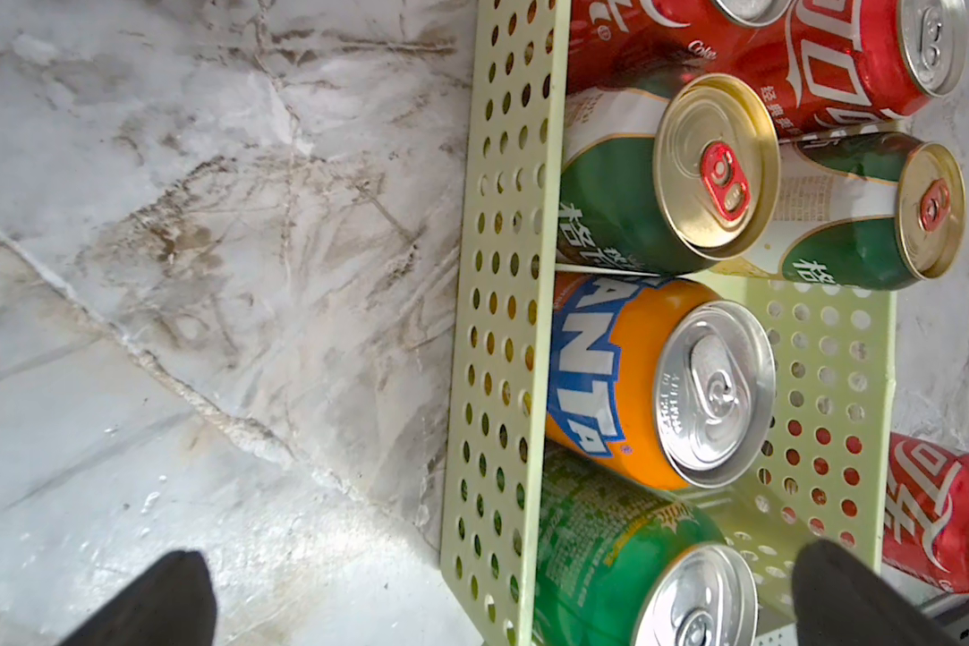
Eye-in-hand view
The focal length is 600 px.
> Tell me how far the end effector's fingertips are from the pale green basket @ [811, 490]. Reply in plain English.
290 millimeters.
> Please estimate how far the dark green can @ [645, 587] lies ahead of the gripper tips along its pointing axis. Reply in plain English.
About 53 millimeters, forward only.
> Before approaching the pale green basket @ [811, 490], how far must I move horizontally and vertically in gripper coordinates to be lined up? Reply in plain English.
Move the gripper 165 millimeters right and 170 millimeters down.
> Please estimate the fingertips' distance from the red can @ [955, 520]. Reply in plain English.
Roughly 302 millimeters.
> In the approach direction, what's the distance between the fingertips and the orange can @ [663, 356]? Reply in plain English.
79 millimeters more.
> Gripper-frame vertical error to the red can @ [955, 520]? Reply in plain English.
The up/down offset of the red can @ [955, 520] from the tool axis, in the gripper's own frame, is 157 millimeters down.
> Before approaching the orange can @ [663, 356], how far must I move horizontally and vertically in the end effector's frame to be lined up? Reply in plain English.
In the gripper's frame, pointing the fingers straight at the orange can @ [663, 356] calls for a shift of 47 millimeters right and 21 millimeters down.
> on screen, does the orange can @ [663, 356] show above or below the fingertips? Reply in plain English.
The orange can @ [663, 356] appears above the fingertips in the 2D image.
